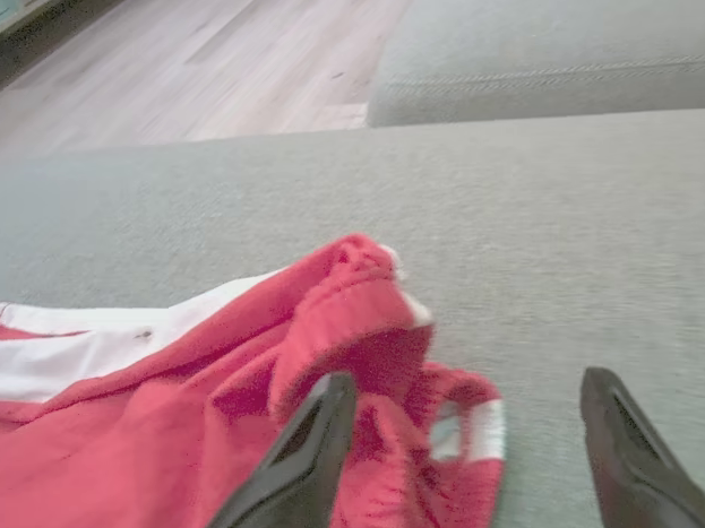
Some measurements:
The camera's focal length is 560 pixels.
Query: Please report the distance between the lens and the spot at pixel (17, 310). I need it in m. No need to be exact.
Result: 0.3
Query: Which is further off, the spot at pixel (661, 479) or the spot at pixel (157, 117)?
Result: spot at pixel (157, 117)
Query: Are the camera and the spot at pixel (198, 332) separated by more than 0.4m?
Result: no
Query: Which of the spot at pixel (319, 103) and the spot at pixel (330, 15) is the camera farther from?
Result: spot at pixel (330, 15)
